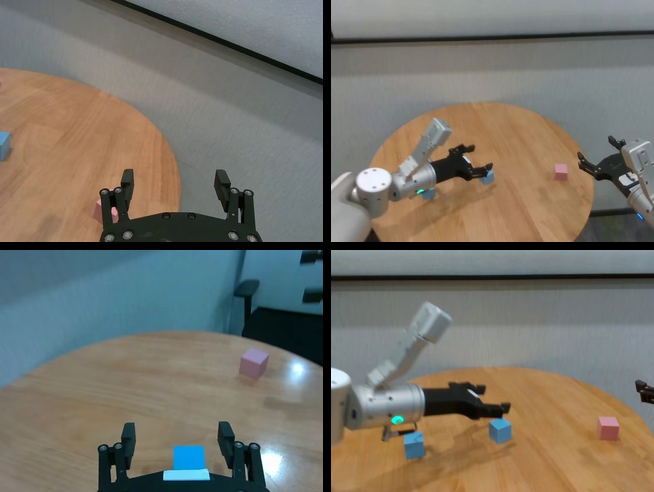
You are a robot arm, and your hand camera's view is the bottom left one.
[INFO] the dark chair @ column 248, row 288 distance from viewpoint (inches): 41.7
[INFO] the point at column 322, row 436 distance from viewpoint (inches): 9.9
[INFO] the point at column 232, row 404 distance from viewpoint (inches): 11.9
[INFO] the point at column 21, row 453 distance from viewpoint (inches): 10.8
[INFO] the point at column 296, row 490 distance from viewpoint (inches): 8.3
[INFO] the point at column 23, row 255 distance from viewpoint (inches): 13.7
